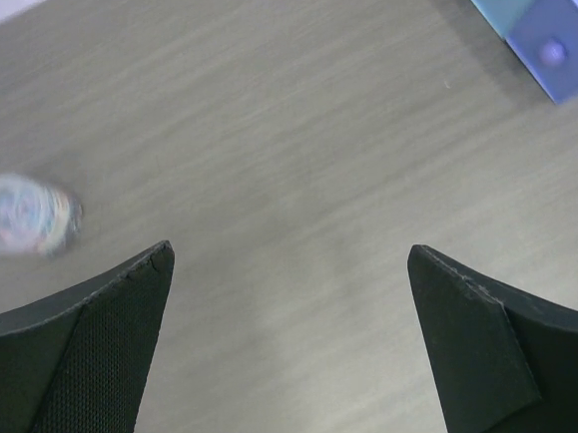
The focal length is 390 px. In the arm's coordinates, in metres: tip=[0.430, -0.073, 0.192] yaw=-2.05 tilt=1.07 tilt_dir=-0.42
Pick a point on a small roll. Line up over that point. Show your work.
Small roll: pixel (28, 216)
Where the gripper would land: (322, 265)
Offset right in the image: about -0.221 m
Offset up in the image: about 0.037 m
Image right, in the arm's axes = (cos(yaw), sin(yaw)) = (cos(-2.05), sin(-2.05)) = (-0.461, -0.887)
Image up, in the arm's axes = (-sin(yaw), cos(yaw)) = (0.887, -0.461)
Move = offset right * image right + offset up * image up = -0.221 * (-0.461, -0.887) + 0.037 * (0.887, -0.461) = (0.135, 0.179) m
New position = tip + move = (0.430, -0.073) + (0.135, 0.179) = (0.565, 0.106) m
Length of the move = sqrt(0.135^2 + 0.179^2) = 0.224 m
Already lined up (within 0.02 m)? 0.224 >= 0.02, so no
